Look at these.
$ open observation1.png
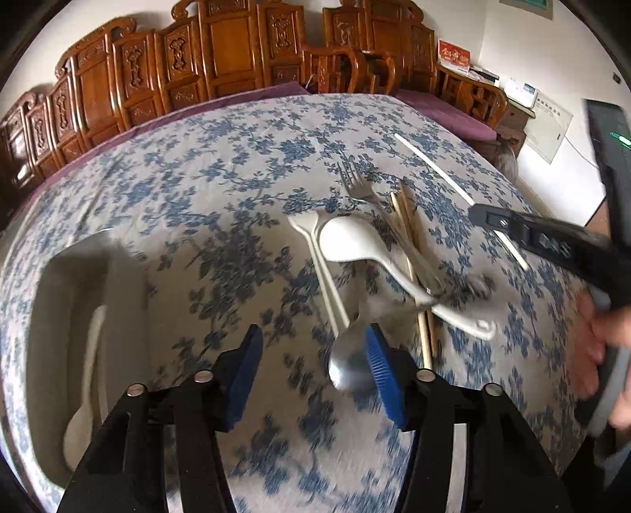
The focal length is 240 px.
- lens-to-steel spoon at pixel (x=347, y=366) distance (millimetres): 144
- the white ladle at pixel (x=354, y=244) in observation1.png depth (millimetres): 185
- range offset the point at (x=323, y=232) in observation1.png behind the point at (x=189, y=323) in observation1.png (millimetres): 32
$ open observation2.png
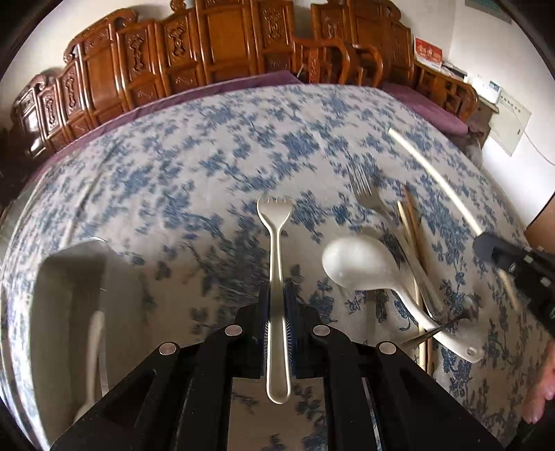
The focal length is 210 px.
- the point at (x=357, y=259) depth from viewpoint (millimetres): 144
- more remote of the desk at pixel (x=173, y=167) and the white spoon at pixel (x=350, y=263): desk
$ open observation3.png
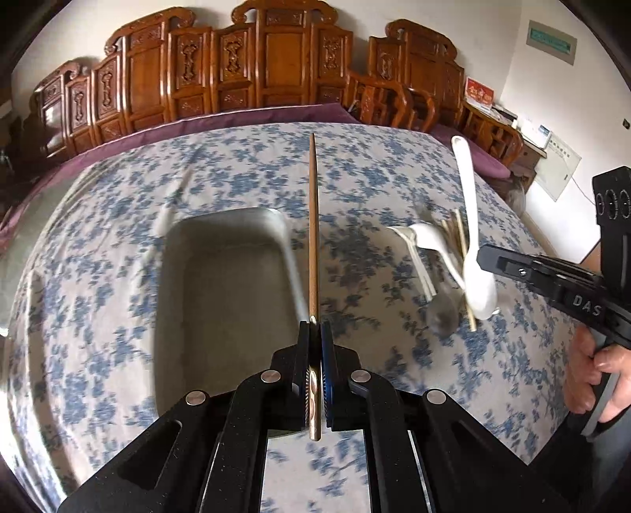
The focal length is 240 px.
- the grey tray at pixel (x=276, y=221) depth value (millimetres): 243
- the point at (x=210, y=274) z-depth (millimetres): 249
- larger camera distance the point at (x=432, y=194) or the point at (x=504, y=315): point at (x=432, y=194)
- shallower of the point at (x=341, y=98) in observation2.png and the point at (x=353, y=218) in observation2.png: point at (x=353, y=218) in observation2.png
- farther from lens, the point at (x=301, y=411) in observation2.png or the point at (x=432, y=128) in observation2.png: point at (x=432, y=128) in observation2.png
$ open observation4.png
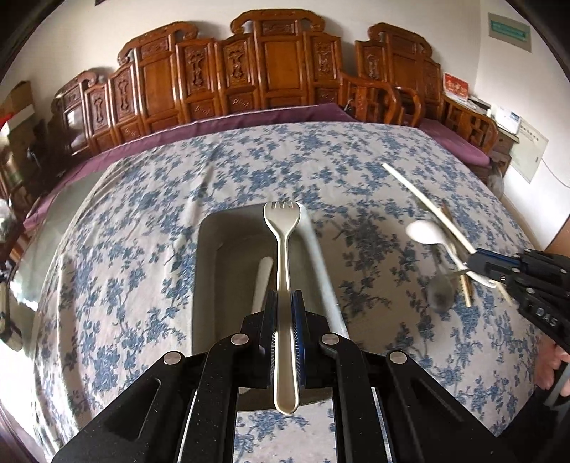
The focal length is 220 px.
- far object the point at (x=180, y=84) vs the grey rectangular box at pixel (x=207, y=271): point at (x=180, y=84)
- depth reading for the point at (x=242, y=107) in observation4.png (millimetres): 1035
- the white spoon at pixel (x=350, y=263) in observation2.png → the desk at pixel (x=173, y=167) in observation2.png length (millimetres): 245
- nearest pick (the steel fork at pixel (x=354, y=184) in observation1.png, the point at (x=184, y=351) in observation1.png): point at (x=184, y=351) in observation1.png
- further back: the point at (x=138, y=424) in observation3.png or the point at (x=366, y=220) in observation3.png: point at (x=366, y=220) in observation3.png
